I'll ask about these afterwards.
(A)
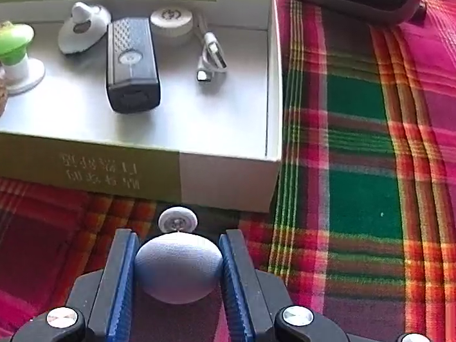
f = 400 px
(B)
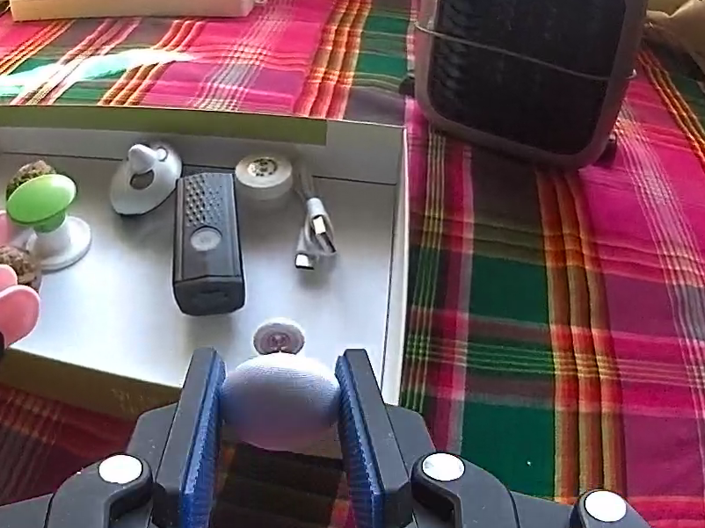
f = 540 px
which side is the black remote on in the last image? left
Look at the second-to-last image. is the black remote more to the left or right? left
